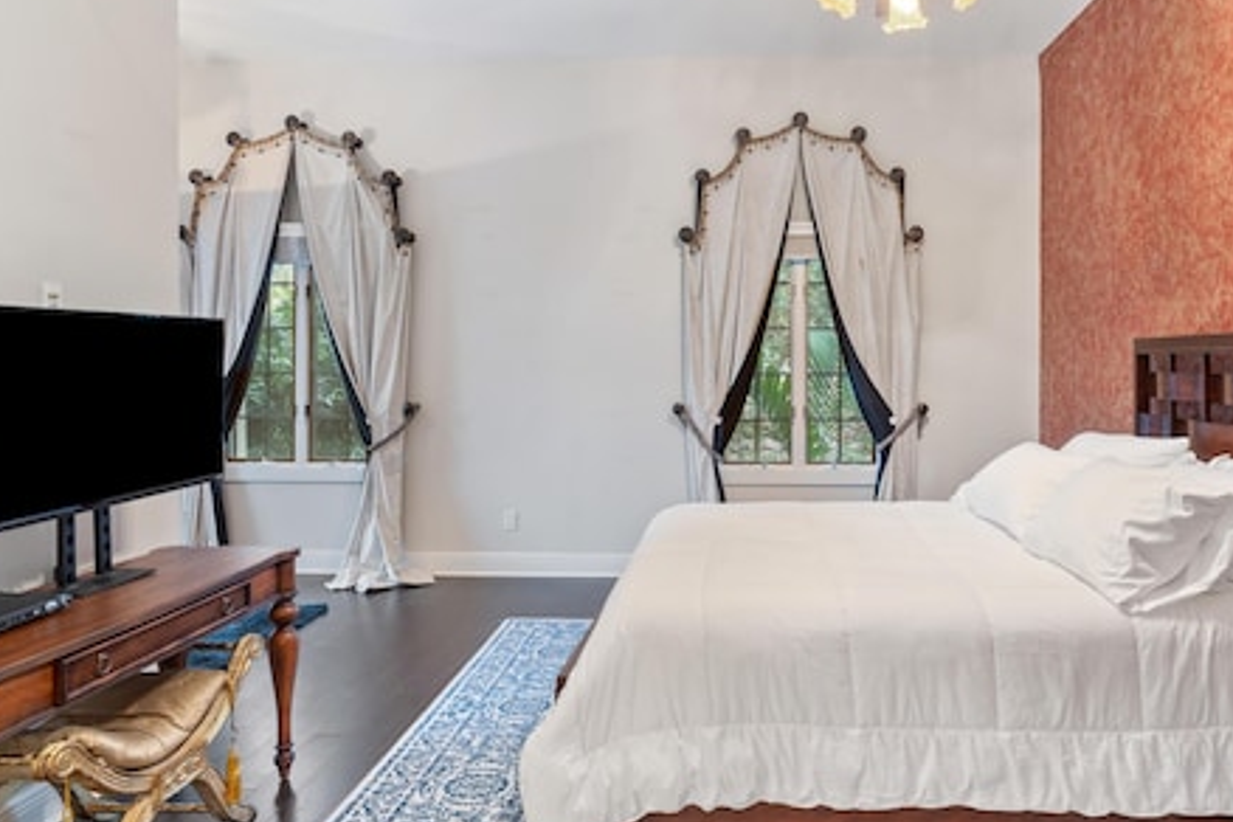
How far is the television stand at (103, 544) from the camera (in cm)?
222.7
